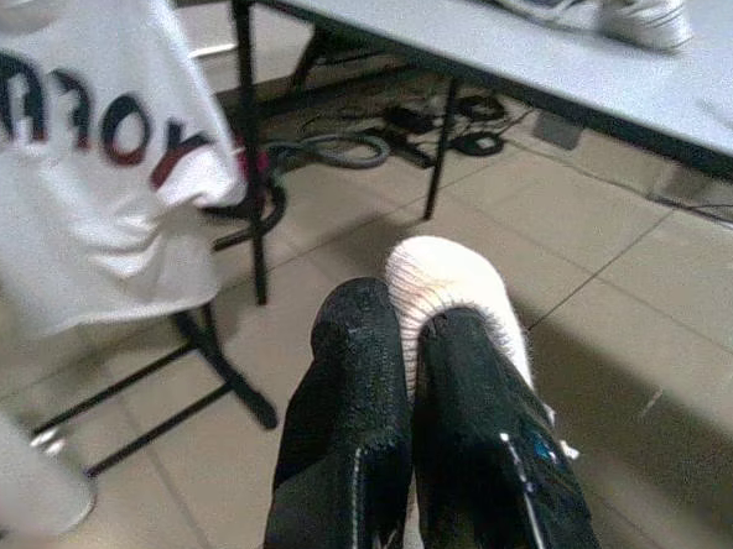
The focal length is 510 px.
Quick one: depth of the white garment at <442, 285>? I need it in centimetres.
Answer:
Roughly 8.1 cm.
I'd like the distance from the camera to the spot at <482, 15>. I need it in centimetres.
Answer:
Roughly 57.0 cm.
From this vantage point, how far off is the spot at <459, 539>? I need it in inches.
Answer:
Roughly 2.5 in.
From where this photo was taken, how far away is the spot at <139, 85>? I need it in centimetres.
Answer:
Roughly 54.9 cm.
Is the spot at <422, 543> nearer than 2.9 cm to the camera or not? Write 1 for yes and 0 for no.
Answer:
0
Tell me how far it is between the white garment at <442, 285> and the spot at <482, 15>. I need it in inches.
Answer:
Roughly 23.0 in.
